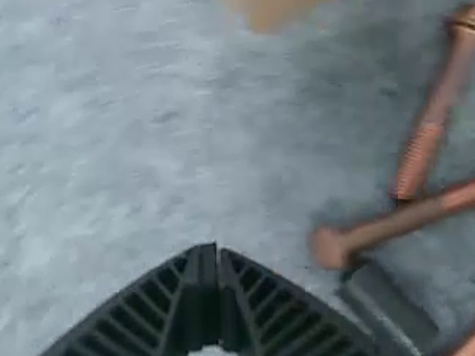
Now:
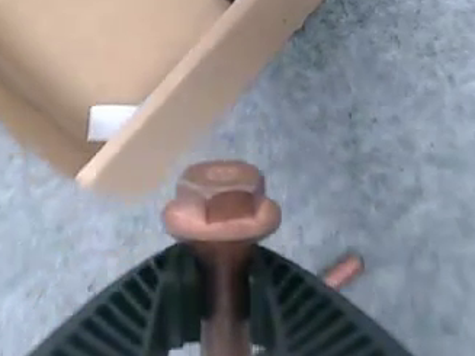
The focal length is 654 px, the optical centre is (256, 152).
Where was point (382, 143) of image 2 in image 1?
out of view
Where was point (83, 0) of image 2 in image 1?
out of view
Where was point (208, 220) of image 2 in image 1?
moved
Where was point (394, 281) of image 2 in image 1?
out of view
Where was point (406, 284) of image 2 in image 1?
out of view
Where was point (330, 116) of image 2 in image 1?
out of view
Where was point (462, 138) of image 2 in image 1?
out of view
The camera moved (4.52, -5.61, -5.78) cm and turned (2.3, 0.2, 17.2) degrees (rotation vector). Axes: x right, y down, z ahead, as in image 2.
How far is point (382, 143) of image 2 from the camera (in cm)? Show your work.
In image 1: out of view, so can't triangulate
Estimated depth ≈ 30.6 cm
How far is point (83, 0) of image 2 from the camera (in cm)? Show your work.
In image 1: out of view, so can't triangulate
Estimated depth ≈ 34.7 cm
